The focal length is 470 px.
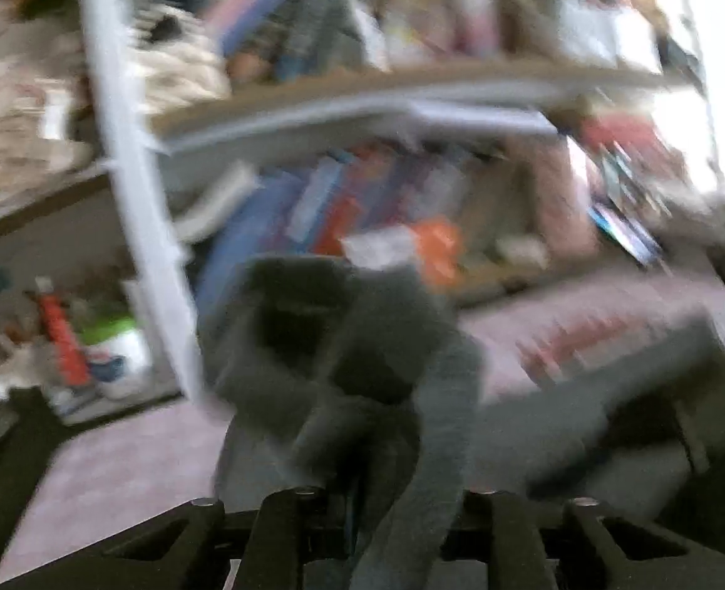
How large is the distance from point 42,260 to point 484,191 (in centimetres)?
75.7

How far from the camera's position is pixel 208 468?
0.36 metres

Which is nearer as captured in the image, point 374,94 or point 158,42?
point 158,42

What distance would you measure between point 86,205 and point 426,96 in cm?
59.0

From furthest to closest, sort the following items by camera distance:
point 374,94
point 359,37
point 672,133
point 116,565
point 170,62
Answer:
point 672,133
point 374,94
point 359,37
point 170,62
point 116,565

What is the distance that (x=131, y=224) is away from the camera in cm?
46.7

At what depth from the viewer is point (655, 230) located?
0.64 m

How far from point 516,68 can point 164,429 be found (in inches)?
24.57

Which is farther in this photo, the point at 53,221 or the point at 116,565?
the point at 53,221

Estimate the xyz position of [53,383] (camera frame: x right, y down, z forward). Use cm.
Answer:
(-47.1, 11.5, 58.7)

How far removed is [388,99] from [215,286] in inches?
14.02

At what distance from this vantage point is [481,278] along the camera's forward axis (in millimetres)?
617

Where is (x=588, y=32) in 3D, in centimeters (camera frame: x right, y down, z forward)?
(32.0, -40.2, 55.5)

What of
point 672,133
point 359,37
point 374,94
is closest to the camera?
point 359,37

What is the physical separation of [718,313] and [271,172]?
1.896ft

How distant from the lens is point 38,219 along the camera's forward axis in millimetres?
685

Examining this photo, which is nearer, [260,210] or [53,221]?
[260,210]

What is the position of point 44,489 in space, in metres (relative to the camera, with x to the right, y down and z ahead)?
(-0.338, 0.186, 0.373)

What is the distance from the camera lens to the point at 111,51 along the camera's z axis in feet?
1.37

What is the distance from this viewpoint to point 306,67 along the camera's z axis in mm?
569

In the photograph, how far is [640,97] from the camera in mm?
714

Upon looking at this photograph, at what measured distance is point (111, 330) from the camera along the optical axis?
54.6 cm

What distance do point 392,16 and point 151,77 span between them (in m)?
0.33
